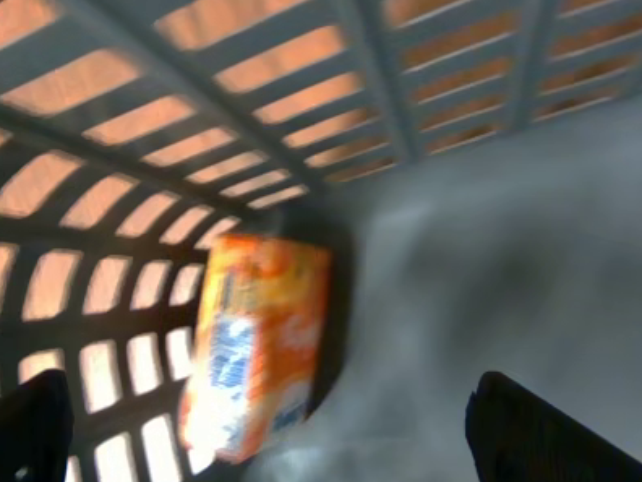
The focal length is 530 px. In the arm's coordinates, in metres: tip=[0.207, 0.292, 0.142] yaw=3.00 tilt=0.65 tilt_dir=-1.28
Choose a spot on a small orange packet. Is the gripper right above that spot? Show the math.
Small orange packet: pixel (265, 292)
Where the gripper would land: (358, 335)
Error right in the picture ≈ -0.025 m
Error up in the picture ≈ 0.019 m
Picture right, in the arm's axes = (cos(yaw), sin(yaw)) = (cos(3.00), sin(3.00)) = (-0.990, 0.141)
Picture up, in the arm's axes = (-sin(yaw), cos(yaw)) = (-0.141, -0.990)
Move = error right × picture right + error up × picture up = -0.025 × (-0.990, 0.141) + 0.019 × (-0.141, -0.990) = (0.022, -0.022) m
Goal = tip + move = (0.207, 0.292) + (0.022, -0.022) = (0.229, 0.270) m
Length of the move = √(0.022² + (-0.022)²) = 0.031 m
Lined up (within 0.02 m)? 0.031 ≥ 0.02, so no
